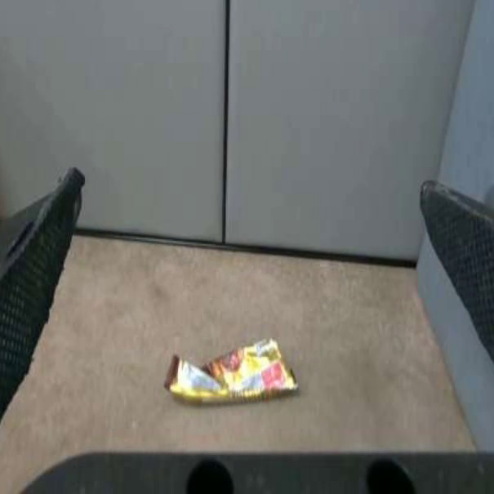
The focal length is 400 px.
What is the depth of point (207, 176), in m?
0.82
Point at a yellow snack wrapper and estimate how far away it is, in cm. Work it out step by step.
Location: (233, 374)
Edge pixels: (166, 386), (287, 365)
Span in pixels = sqrt((287 - 166)**2 + (386 - 365)**2) = 123 px
Real span ~ 18.8 cm
Distance from the camera = focal length * real span / span in pixels = 400 * 18.8 / 123 = 61.1 cm
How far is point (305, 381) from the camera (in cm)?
62.8
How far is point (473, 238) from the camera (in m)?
0.10
